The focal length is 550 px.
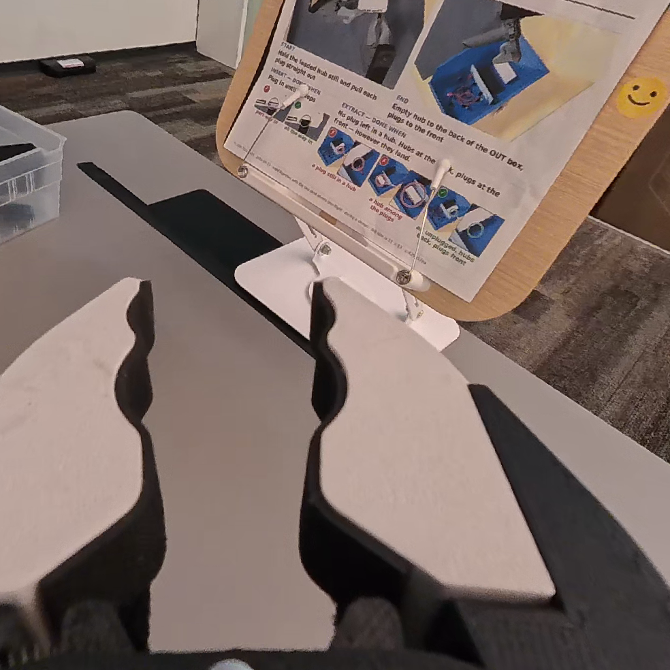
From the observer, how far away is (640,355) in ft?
6.58

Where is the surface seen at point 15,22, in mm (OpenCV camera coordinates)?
(-1652, -1604, 2501)

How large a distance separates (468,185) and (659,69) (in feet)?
0.41

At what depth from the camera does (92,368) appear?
0.298ft

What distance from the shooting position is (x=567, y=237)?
0.41m

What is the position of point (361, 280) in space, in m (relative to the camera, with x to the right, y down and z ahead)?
(0.021, -0.064, 0.658)

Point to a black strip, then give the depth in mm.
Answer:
[208, 227], 679 mm

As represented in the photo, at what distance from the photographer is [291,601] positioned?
0.38m

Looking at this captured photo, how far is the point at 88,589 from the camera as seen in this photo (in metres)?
0.06

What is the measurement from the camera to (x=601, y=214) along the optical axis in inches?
106.83

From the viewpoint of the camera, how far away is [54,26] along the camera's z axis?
2.67 meters

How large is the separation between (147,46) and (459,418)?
12.366 ft

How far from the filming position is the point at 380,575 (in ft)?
0.23

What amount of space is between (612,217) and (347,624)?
294.1 cm

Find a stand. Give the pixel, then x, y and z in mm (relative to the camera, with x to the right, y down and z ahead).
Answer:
(469,13), at (90, -232, 410)
